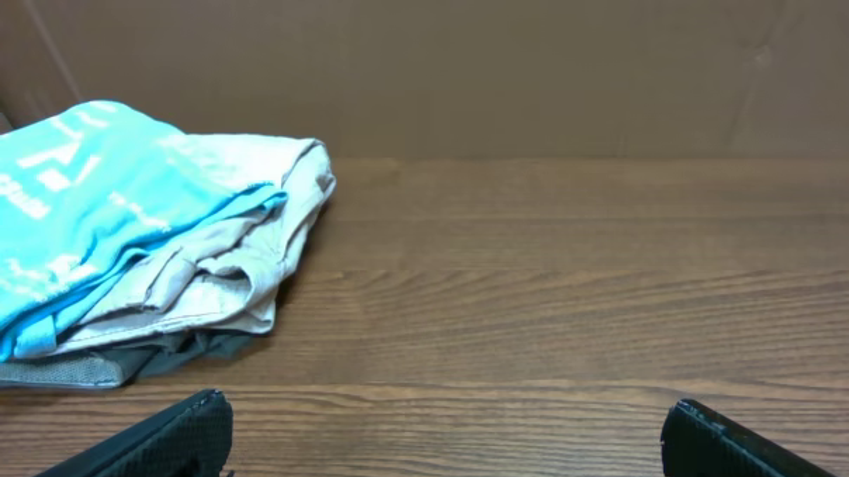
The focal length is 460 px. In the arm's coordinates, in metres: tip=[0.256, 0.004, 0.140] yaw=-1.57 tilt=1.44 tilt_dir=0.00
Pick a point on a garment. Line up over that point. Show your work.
Garment: pixel (101, 163)
Where the gripper would land: below the image
Error right in the image ≈ -0.262 m
Error up in the image ≈ 0.258 m
Image right, in the arm's axes = (cos(yaw), sin(yaw)) = (cos(-1.57), sin(-1.57)) = (0.001, -1.000)
Image up, in the arm's axes = (-sin(yaw), cos(yaw)) = (1.000, 0.001)
Move = error right * image right + error up * image up = -0.262 * (0.001, -1.000) + 0.258 * (1.000, 0.001) = (0.258, 0.262) m
Target = tip + move = (0.256, 0.004) + (0.258, 0.262) = (0.514, 0.266) m
Length of the move = sqrt(0.258^2 + 0.262^2) = 0.368 m
Lined up before moving (within 0.02 m)? 0.368 >= 0.02, so no
